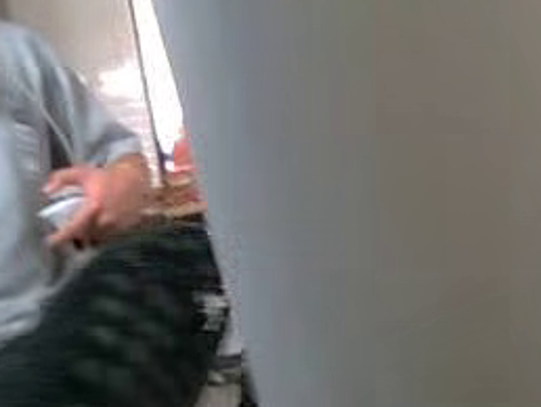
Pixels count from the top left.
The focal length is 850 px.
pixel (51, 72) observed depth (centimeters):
103.9
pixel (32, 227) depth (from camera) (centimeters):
102.3
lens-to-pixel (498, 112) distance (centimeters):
5.7
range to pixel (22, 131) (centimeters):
102.7
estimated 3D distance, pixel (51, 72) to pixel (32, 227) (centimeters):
18.4
